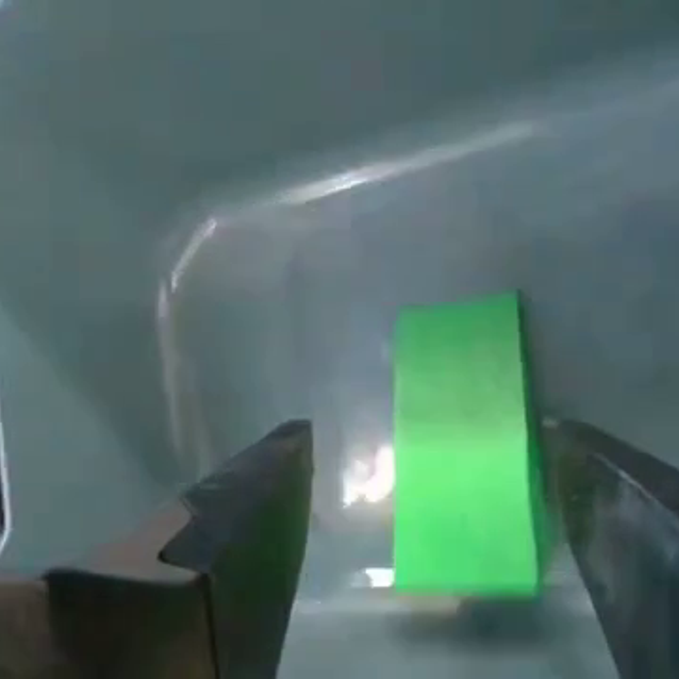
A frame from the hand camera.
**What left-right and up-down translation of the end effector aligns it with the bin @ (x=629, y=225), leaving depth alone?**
1.7 inches to the right / 1.3 inches up

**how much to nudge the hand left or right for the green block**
0.3 inches to the right

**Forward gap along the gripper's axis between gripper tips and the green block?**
0.7 inches

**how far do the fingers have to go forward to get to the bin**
1.6 inches

